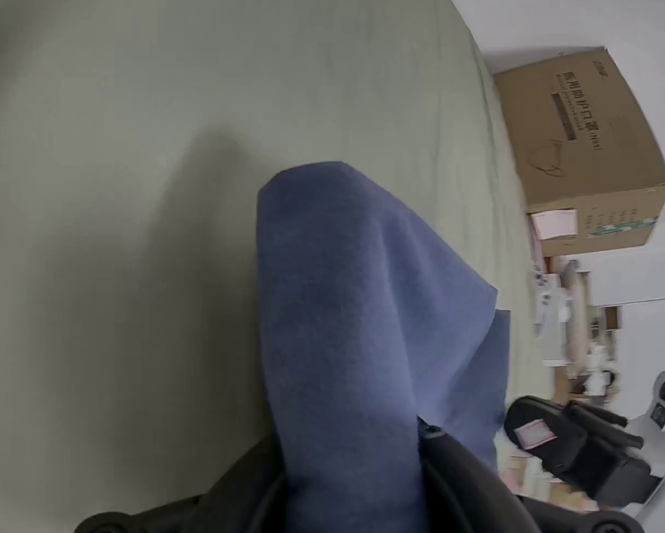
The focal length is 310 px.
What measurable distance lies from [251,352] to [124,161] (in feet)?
0.240

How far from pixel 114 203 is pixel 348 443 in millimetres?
89

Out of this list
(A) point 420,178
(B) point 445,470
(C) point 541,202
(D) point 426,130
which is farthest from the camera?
(C) point 541,202

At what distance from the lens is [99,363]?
0.065 m

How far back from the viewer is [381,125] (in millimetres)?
188

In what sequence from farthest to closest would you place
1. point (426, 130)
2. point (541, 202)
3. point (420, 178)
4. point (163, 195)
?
1. point (541, 202)
2. point (426, 130)
3. point (420, 178)
4. point (163, 195)

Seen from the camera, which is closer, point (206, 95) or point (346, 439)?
point (346, 439)

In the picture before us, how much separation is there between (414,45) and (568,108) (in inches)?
34.29

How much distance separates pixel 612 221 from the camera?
734 millimetres

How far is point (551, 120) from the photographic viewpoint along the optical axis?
0.777 metres

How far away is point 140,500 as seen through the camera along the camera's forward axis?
6.1 cm

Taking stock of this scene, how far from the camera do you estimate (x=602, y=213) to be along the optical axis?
711mm

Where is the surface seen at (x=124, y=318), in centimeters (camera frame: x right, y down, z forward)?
(-5.7, 1.3, 7.2)

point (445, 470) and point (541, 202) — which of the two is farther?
point (541, 202)

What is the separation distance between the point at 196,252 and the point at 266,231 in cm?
2.4

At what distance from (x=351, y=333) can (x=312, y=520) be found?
4.9 centimetres

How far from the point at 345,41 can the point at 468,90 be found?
391 mm

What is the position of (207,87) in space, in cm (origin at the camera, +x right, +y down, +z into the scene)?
(-4.7, -6.6, 9.7)

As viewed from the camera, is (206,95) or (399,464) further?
(206,95)

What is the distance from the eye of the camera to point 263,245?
8.8cm

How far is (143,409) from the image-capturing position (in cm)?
7.1

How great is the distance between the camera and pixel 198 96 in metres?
0.095

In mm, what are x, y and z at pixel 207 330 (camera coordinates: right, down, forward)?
(-39, 19, 90)
